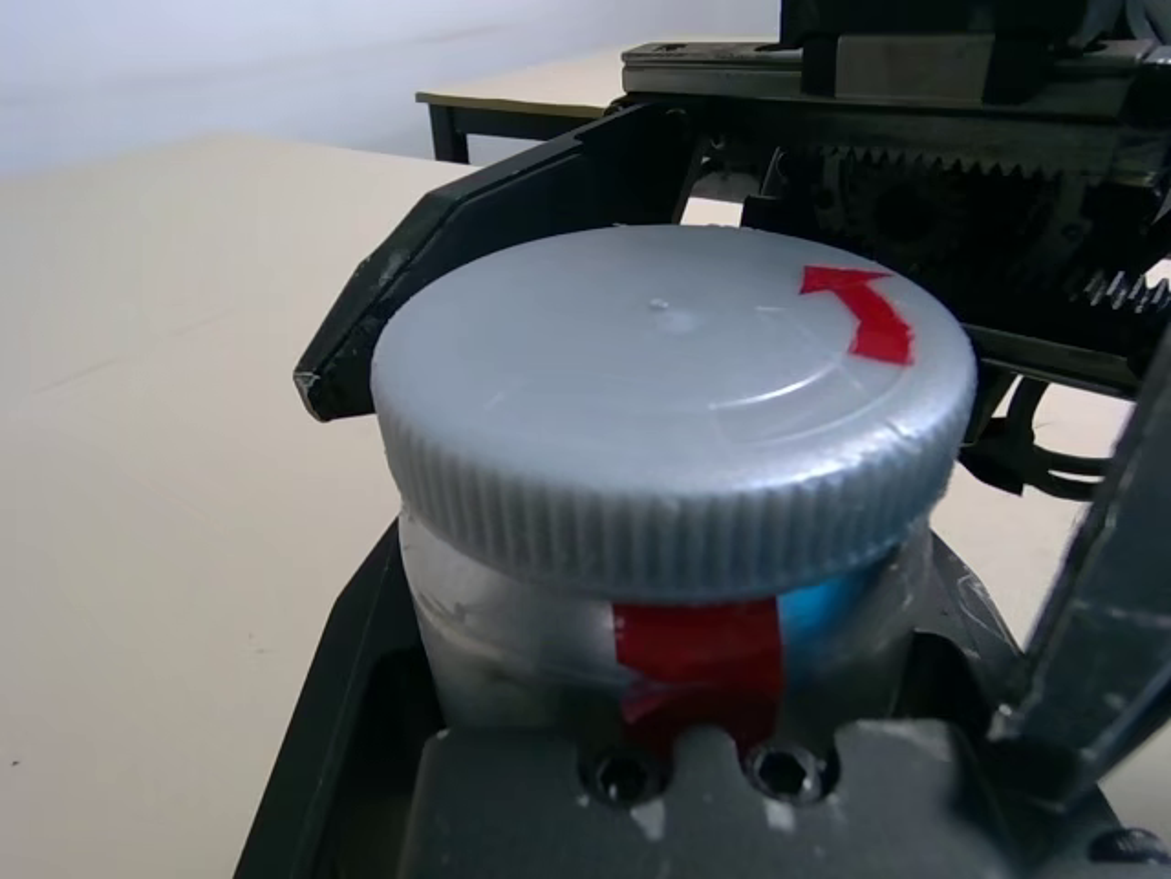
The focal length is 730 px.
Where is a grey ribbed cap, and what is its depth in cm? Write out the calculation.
Position in the image: (624, 412)
Endpoints: (377, 413), (966, 413)
Size in pixels = 966 - 377 = 589 px
Actual size: about 5.5 cm
Depth = focal length * actual size / size in pixels = 730 * 5.5 / 589 = 6.8 cm
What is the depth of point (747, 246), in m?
0.093
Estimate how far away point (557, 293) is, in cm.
8.3
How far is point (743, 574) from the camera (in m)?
0.062
